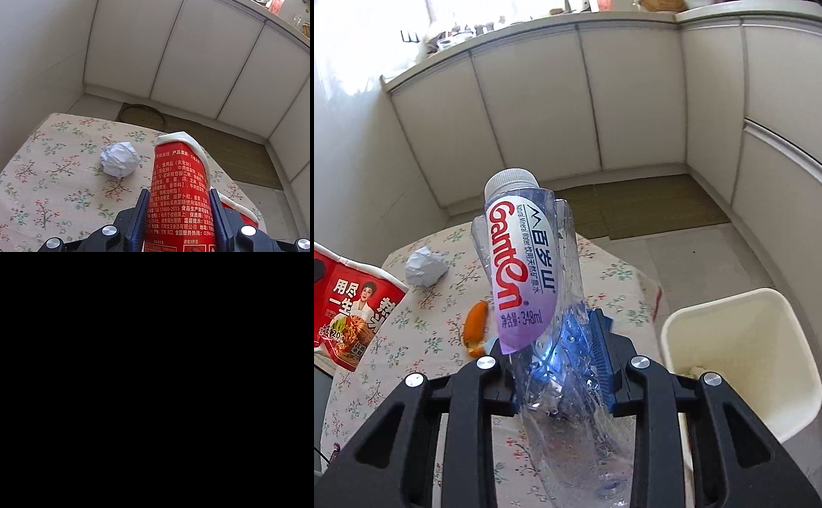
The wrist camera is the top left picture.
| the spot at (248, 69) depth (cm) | 87.8 |
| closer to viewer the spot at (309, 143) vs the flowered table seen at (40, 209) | flowered table seen at (40, 209) |
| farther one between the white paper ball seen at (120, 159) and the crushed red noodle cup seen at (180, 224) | white paper ball |
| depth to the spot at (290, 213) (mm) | 721 |
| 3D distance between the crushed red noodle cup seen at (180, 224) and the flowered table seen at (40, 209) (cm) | 31.1 |
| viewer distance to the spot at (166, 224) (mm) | 82 |
